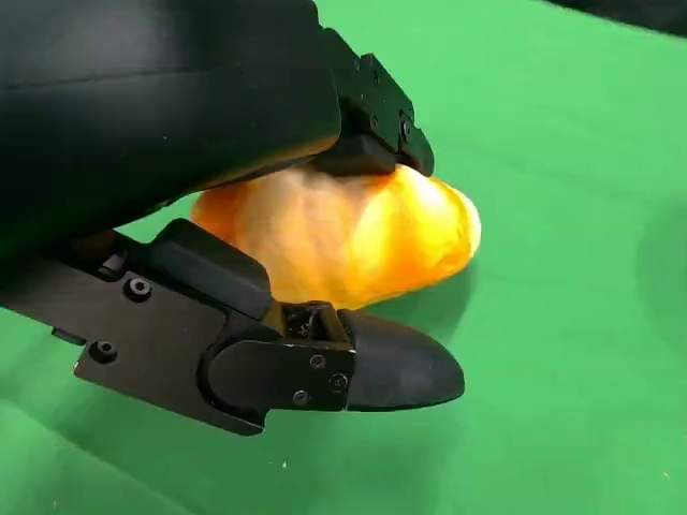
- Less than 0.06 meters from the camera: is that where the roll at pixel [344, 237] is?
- No.
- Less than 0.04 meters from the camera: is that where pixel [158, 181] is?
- No.
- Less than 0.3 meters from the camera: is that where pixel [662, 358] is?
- Yes.
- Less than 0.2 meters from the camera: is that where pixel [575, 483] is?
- Yes.
